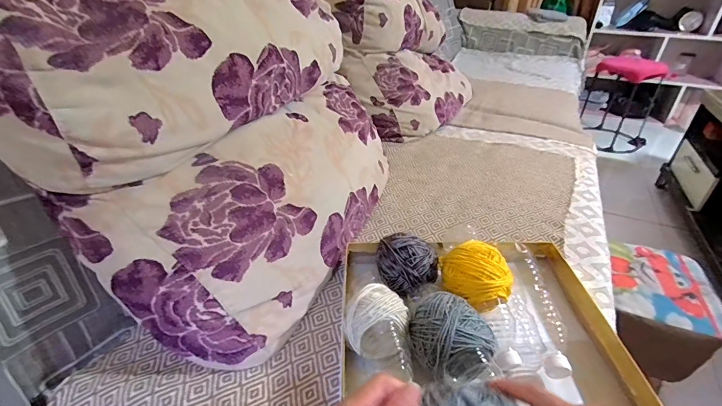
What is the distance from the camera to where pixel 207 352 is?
455mm

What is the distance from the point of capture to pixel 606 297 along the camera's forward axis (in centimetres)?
60.3

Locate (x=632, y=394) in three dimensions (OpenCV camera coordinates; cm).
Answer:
(33.1, 23.3, 44.5)

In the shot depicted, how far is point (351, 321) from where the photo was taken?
1.539ft

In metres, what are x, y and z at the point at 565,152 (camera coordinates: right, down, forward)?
(0.570, -0.142, 1.018)

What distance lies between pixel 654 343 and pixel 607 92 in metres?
1.740

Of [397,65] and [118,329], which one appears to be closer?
[118,329]

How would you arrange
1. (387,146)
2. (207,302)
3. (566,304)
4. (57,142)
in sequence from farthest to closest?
1. (387,146)
2. (566,304)
3. (207,302)
4. (57,142)

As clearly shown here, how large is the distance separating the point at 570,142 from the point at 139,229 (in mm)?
1106

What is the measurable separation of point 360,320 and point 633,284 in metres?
0.665

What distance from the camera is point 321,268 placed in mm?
575

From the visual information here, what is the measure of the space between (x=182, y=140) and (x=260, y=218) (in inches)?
5.56

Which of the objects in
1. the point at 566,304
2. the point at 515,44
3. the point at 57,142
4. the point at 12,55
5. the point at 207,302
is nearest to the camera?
the point at 12,55

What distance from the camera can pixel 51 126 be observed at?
14.01 inches

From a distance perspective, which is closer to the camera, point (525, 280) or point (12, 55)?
point (12, 55)

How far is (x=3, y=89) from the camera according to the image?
32.9cm

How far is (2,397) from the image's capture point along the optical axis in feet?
1.316

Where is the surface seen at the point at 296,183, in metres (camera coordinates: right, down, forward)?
(-0.101, -0.031, 0.565)

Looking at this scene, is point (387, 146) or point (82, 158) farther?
point (387, 146)

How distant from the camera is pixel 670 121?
2034mm

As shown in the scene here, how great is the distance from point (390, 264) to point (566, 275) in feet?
0.940

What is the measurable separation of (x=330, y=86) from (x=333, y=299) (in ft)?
1.443

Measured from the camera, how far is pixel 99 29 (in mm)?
388
